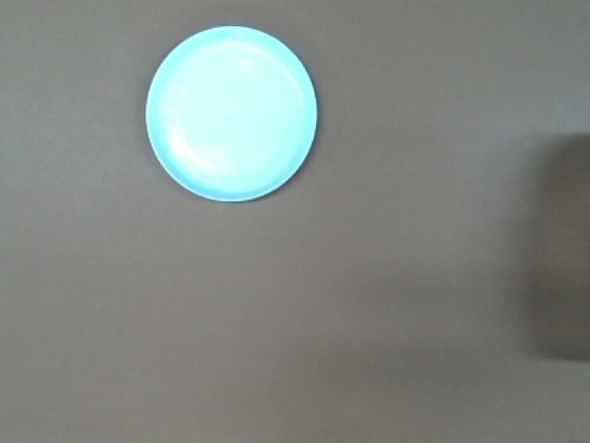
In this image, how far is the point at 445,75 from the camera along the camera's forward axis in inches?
25.54

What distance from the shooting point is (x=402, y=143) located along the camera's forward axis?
649 mm

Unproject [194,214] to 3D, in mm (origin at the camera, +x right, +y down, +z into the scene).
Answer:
(-115, -7, 642)

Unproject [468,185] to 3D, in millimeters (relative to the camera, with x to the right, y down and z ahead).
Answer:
(193, -38, 654)

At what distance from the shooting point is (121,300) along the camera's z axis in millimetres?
642

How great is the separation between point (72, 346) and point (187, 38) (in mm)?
376

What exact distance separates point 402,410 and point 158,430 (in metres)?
0.29

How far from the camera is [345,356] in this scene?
2.147ft

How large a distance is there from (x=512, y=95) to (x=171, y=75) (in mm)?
374

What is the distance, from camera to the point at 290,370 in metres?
0.65

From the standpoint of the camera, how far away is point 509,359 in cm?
66.2

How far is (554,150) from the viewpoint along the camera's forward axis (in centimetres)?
65.6

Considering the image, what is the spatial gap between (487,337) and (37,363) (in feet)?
1.75

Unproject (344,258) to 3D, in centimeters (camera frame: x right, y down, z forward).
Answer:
(5.5, 4.4, 65.1)

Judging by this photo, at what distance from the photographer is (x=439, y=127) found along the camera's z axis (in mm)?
650

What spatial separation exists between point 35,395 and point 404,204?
0.49 meters

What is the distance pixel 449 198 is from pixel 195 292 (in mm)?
307

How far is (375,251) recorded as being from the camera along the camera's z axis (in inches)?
25.66
